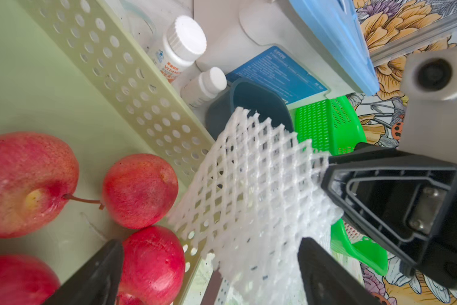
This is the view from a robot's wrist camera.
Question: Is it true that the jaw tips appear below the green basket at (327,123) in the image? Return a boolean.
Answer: True

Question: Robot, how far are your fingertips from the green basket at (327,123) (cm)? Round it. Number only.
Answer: 40

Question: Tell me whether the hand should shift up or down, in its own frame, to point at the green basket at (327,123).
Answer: down

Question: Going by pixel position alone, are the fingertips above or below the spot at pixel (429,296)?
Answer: Above

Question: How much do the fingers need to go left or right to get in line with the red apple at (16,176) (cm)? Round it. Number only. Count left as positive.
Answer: 11

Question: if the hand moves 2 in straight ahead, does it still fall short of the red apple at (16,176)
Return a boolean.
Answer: False

